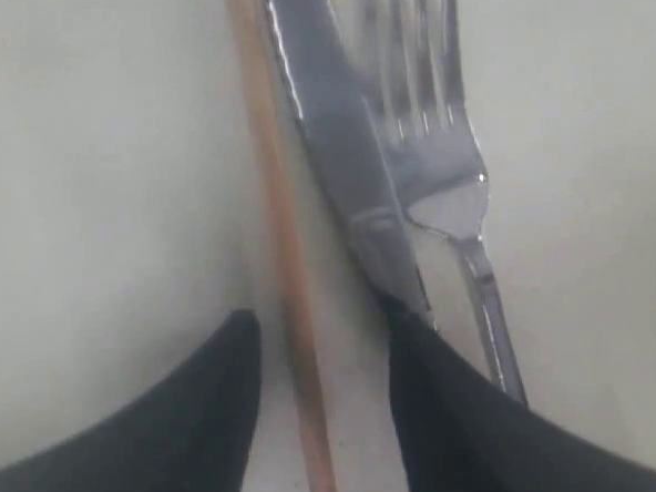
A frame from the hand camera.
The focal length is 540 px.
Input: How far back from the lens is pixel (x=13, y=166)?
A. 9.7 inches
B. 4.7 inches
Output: B. 4.7 inches
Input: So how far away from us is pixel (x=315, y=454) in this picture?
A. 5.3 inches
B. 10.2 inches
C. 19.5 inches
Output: A. 5.3 inches
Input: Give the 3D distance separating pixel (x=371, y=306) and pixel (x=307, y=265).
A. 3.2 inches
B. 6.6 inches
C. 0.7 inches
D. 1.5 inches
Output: C. 0.7 inches
